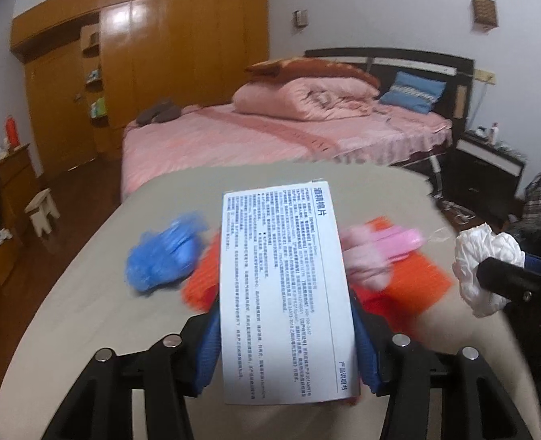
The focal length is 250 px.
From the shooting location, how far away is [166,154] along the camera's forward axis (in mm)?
826

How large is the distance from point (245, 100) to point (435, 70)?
1455 mm

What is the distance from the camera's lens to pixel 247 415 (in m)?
0.13

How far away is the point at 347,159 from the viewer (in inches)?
35.63

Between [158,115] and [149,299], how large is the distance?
1741 mm

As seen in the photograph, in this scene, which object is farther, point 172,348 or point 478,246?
point 478,246

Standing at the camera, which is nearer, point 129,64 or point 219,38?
point 129,64

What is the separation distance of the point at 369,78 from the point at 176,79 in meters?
2.46

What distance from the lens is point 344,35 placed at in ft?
6.31

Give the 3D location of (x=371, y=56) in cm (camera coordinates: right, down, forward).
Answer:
(88.9, -150.1, 174.6)

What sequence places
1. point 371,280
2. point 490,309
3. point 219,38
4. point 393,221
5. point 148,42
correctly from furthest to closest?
1. point 219,38
2. point 148,42
3. point 393,221
4. point 371,280
5. point 490,309

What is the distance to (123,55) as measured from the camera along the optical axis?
207.2cm

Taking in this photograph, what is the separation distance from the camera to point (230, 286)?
102 millimetres

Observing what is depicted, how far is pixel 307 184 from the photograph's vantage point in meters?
0.12

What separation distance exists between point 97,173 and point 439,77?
3.49 metres

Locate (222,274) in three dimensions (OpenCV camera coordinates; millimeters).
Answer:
(-21, 24, 105)

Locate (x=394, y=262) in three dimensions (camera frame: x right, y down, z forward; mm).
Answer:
(125, 42, 226)

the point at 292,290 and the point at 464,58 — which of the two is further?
the point at 464,58

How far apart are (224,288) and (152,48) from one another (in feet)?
10.96

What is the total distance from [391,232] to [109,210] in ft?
6.38

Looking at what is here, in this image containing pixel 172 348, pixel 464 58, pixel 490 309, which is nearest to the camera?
pixel 172 348

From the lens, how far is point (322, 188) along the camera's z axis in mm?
121

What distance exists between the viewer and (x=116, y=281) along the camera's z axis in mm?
244
